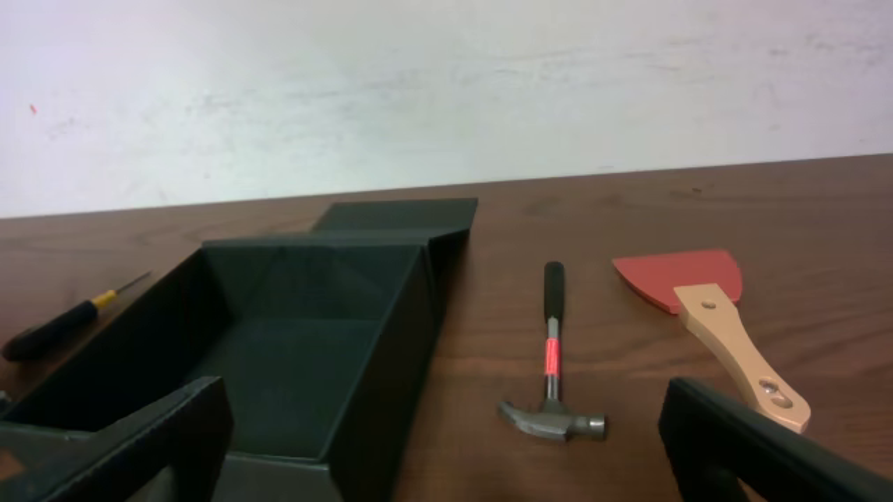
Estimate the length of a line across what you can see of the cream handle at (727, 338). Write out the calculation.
True size ≈ 12.5 cm
Edges: (686, 286), (801, 430)
Size in pixels = √((801 − 686)² + (430 − 286)²) = 184 px
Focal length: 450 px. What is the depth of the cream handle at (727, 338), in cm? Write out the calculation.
Distance from the camera = focal length × true size / size in pixels = 450 × 12.5 / 184 = 30.6 cm
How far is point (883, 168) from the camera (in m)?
0.503
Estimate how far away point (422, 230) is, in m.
0.515
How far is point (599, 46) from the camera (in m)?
0.508
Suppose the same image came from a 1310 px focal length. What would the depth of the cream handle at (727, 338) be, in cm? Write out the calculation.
Distance from the camera = focal length × true size / size in pixels = 1310 × 12.5 / 184 = 89.0 cm
